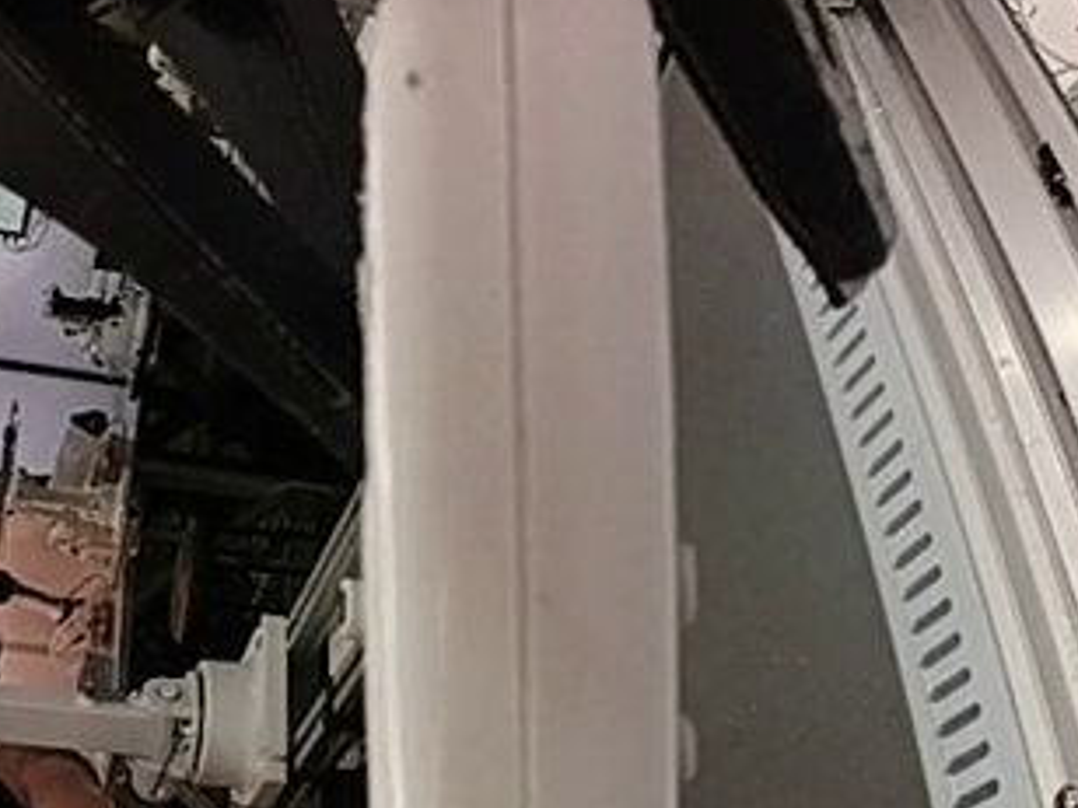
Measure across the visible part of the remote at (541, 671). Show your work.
Physical size: about 1.6 cm
Edge pixels: (365, 671), (677, 671)
Apparent size = 677 - 365 = 312 px
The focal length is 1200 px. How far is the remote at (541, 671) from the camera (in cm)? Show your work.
Depth = focal length * physical size / apparent size = 1200 * 1.6 / 312 = 6.2 cm
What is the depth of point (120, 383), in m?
3.65
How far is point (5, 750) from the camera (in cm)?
92.2
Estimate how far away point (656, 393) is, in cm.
6.0
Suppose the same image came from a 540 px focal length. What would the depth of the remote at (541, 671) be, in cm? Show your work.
Depth = focal length * physical size / apparent size = 540 * 1.6 / 312 = 2.8 cm
